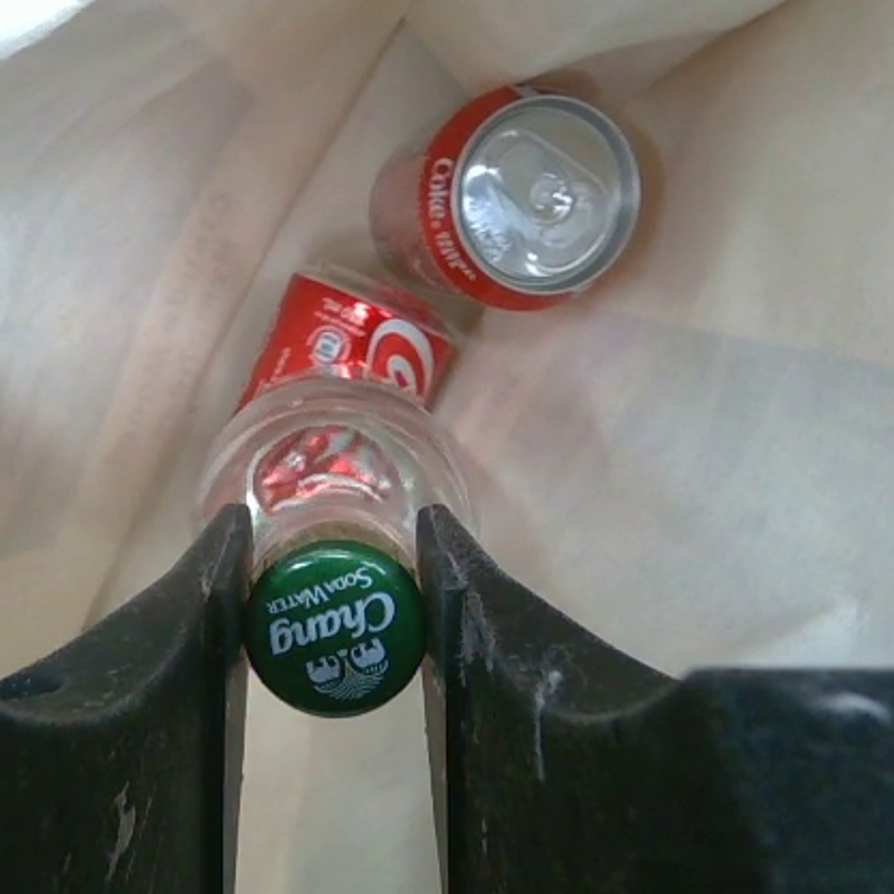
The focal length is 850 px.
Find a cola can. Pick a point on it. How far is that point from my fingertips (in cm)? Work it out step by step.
Where the fingertips would meet: at (337, 519), depth ≈ 15.0 cm
Cola can: at (513, 209), depth ≈ 23.4 cm
Ahead = object depth - fingertip depth = 23.4 - 15.0 = 8.4 cm
Right of the fingertips ≈ 4.8 cm
Down from the fingertips ≈ -7.7 cm
Distance = sqrt(ahead^2 + right^2 + down^2) = sqrt(8.4^2 + 4.8^2 + (-7.7)^2) = 12.4 cm
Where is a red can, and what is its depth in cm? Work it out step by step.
Position in the image: (352, 326)
Opposite edges: (268, 337), (450, 335)
Size in the image = sqrt((450 - 268)^2 + (337 - 335)^2) = 182 px
Real size ≈ 6.6 cm
Distance from the camera = focal length * real size / size in the image = 850 * 6.6 / 182 = 30.8 cm
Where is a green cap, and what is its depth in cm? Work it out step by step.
Position in the image: (333, 616)
Opposite edges: (245, 628), (423, 628)
Size in the image = 423 - 245 = 178 px
Real size ≈ 1.9 cm
Distance from the camera = focal length * real size / size in the image = 850 * 1.9 / 178 = 9.1 cm
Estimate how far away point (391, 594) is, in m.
0.101
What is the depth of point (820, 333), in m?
0.176
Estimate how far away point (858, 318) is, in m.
0.165
